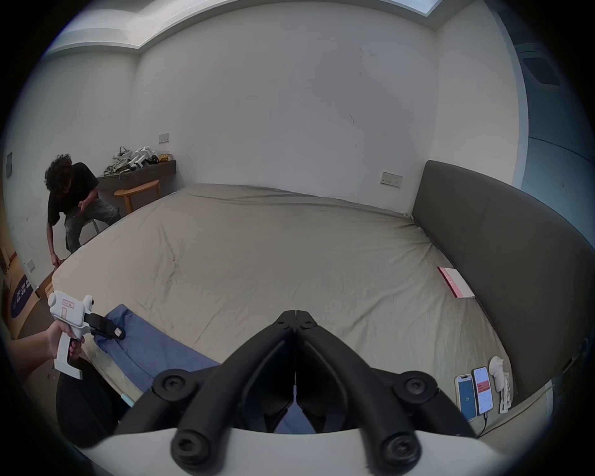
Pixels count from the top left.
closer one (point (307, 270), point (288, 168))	point (307, 270)
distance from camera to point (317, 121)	43.5 in
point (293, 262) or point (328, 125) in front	point (293, 262)
